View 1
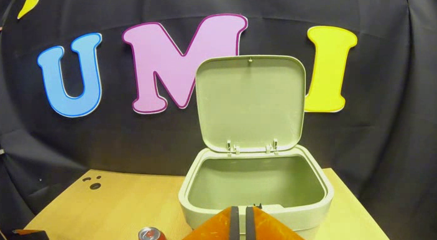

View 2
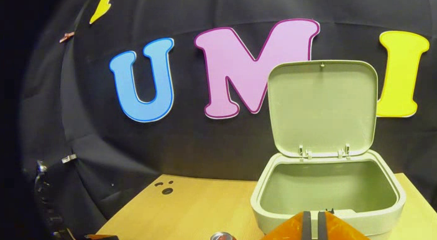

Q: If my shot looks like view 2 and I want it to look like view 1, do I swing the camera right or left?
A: Right.
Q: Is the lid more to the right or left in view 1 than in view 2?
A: Left.
